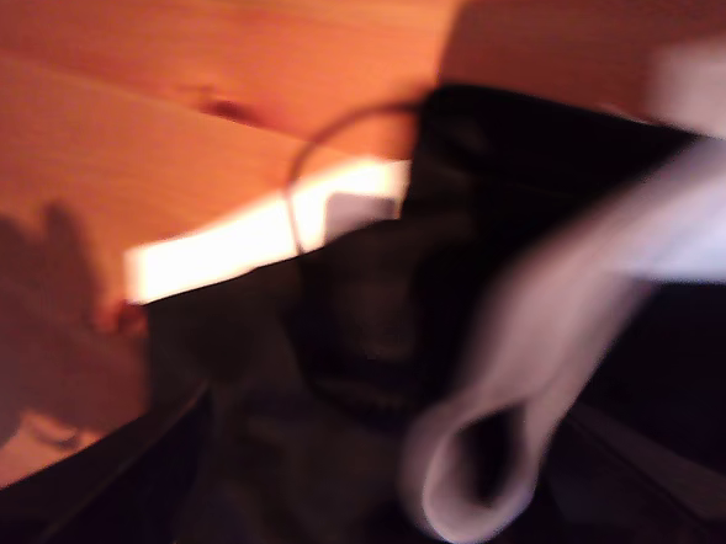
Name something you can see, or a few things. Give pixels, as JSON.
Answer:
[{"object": "dark shorts", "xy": [367, 355]}]

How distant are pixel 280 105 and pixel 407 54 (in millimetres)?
62

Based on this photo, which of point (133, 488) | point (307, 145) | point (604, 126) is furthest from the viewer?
point (307, 145)

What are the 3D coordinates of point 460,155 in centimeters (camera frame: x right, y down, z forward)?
(3.3, -4.0, 19.3)

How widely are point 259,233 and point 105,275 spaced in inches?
4.75

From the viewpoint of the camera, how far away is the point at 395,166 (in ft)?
0.70

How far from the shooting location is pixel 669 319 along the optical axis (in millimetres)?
164

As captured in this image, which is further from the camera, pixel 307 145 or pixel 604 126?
pixel 307 145

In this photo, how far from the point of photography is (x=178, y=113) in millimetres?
273

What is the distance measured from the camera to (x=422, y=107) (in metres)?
0.20

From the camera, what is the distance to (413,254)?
0.21m

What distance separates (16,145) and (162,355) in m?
0.17

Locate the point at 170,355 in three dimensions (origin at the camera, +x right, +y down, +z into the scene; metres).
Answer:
(-0.101, 0.044, 0.295)

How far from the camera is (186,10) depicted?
0.857ft

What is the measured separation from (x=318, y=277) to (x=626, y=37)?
0.14 meters

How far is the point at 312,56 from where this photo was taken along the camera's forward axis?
0.748 ft

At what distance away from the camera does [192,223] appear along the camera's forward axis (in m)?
0.28

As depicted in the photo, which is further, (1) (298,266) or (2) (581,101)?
(1) (298,266)
